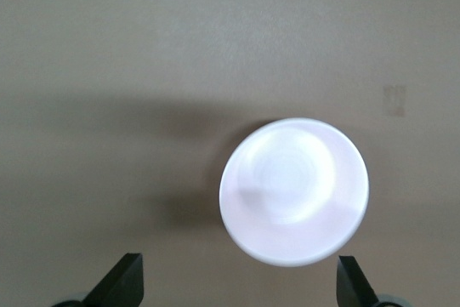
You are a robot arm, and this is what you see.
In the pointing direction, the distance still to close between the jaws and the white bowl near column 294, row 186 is 4.9 inches.
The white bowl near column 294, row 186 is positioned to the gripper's right.
